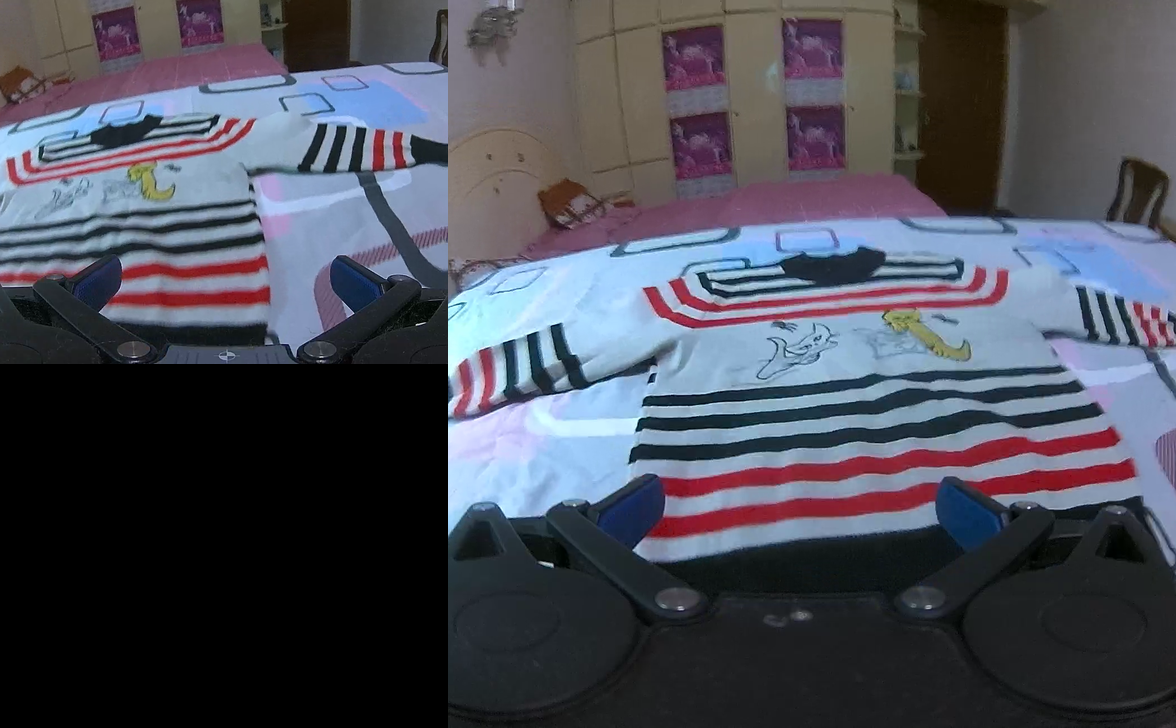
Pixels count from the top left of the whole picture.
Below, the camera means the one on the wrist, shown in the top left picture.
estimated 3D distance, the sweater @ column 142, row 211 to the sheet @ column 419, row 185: 14.7 inches
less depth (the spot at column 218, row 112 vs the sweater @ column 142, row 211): the sweater @ column 142, row 211
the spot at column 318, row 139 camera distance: 20.0 inches
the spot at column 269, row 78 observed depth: 31.5 inches
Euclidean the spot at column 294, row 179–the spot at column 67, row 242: 12.2 inches
